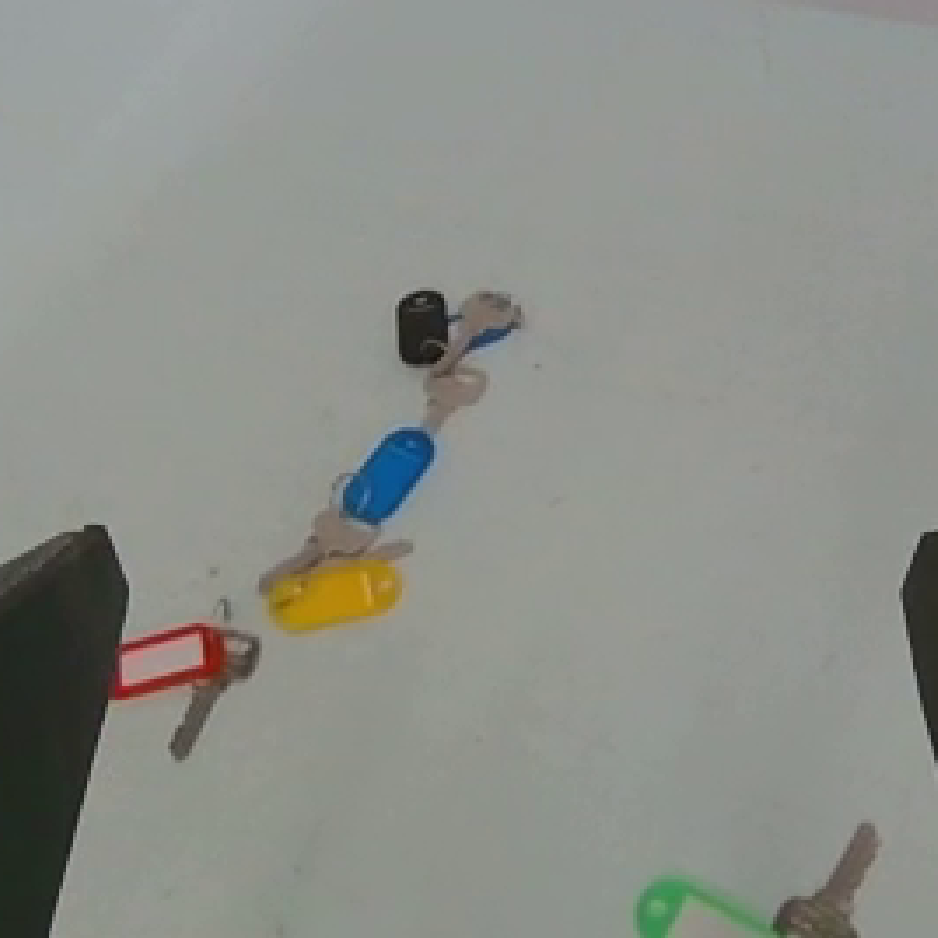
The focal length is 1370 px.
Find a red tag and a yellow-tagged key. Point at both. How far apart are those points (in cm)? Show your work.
Red tag: at (176, 656), depth ≈ 48.7 cm
Yellow-tagged key: at (348, 593), depth ≈ 49.6 cm
Offset across the image ≈ 6.4 cm
Depth offset = 49.6 - 48.7 = 0.9 cm
Distance = sqrt(offset across the image^2 + depth offset^2) = sqrt(6.4^2 + 0.9^2) = 6.5 cm
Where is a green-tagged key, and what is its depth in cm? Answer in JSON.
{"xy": [705, 932], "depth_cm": 41.1}
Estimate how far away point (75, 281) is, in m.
0.630
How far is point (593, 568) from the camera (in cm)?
50.5
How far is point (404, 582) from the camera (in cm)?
50.6
